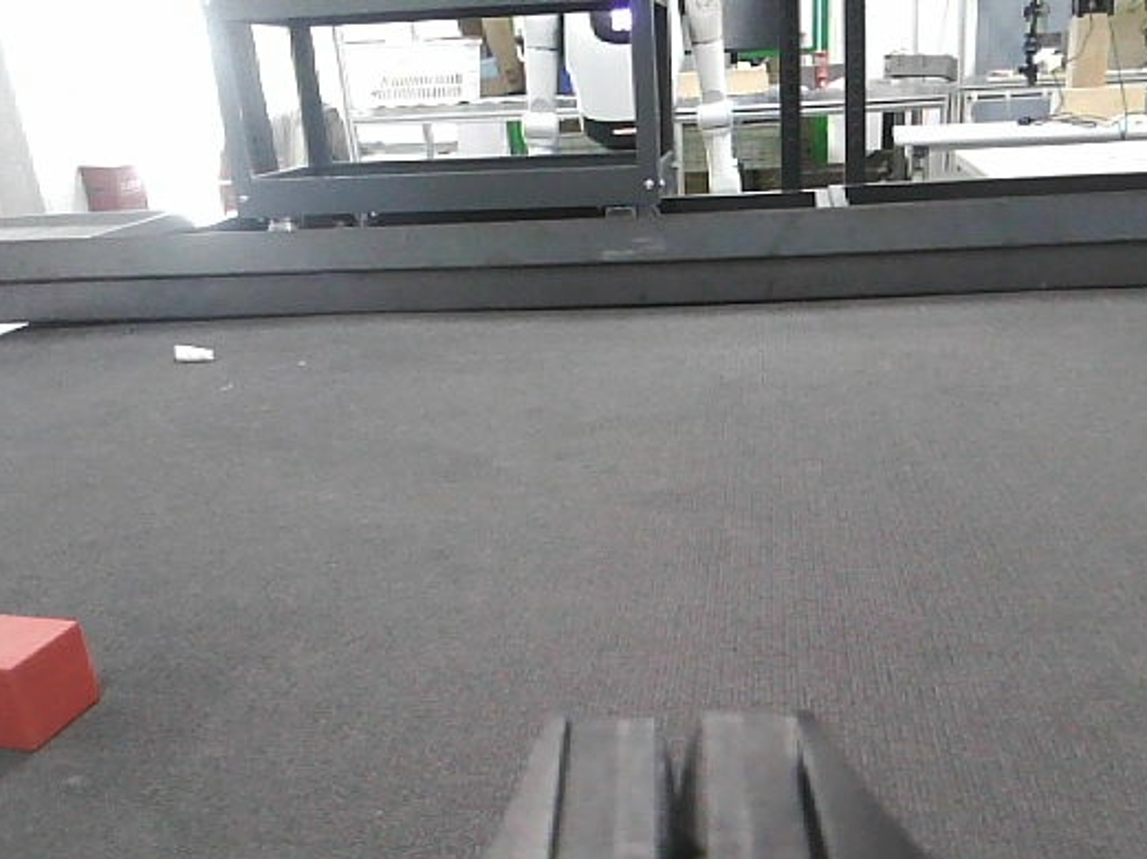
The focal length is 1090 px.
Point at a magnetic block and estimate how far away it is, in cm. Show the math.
Location: (25, 677)
Edge pixels: (30, 617), (30, 749)
Size in pixels = 749 - 617 = 132 px
Real size ~ 4.9 cm
Depth = focal length * real size / size in pixels = 1090 * 4.9 / 132 = 40.5 cm
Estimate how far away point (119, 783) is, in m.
0.368
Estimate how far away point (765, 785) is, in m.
0.099
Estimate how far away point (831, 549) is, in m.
0.502
